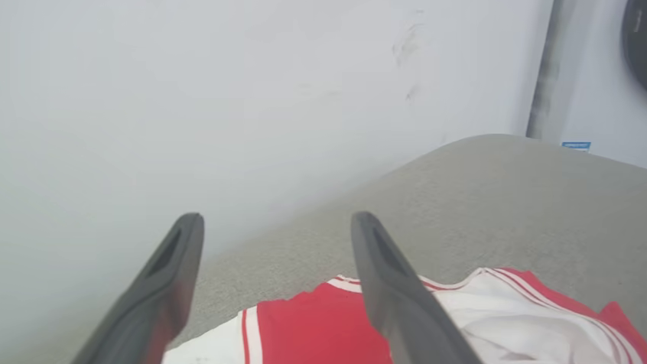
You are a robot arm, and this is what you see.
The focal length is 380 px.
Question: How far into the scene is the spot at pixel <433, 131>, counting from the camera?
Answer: About 75 centimeters

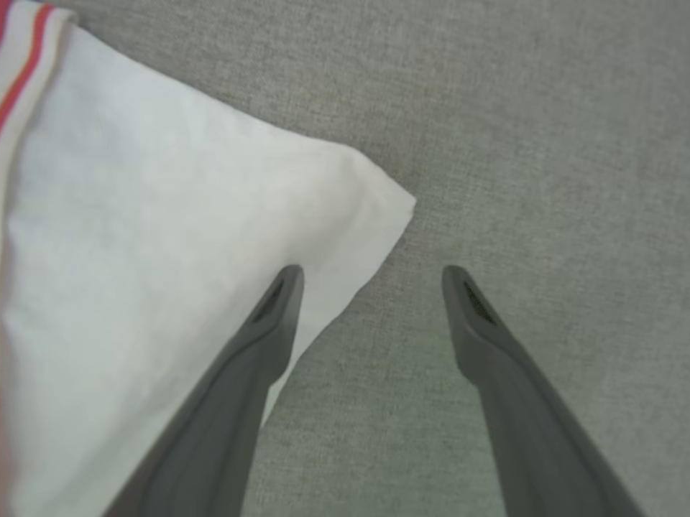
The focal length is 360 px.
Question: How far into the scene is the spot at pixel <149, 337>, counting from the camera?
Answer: About 11 centimeters

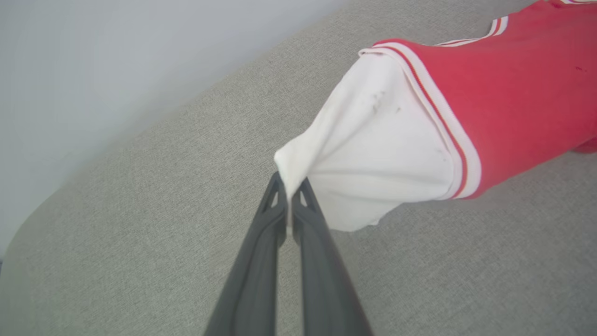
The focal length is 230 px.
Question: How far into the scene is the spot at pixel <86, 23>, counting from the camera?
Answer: About 30 centimeters

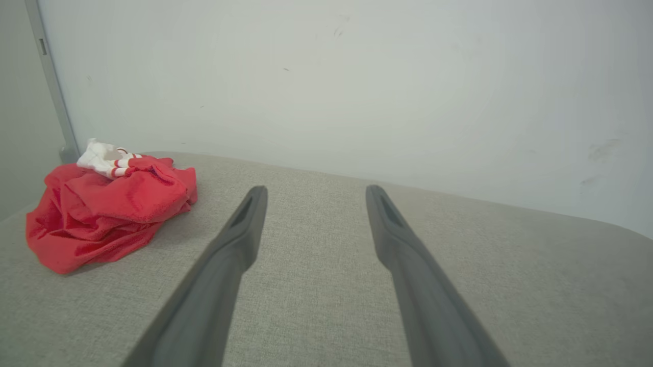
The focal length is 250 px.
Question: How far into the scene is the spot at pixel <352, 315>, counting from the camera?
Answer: About 23 centimeters

